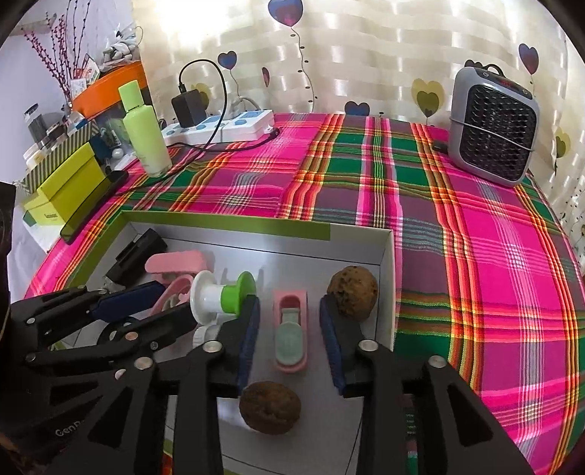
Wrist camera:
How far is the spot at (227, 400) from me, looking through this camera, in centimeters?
10.5
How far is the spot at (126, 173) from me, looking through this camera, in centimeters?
30.8
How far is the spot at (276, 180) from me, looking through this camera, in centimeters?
23.5
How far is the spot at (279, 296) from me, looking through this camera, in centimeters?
12.4
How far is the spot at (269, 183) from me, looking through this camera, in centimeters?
23.1
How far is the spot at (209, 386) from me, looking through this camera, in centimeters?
5.6
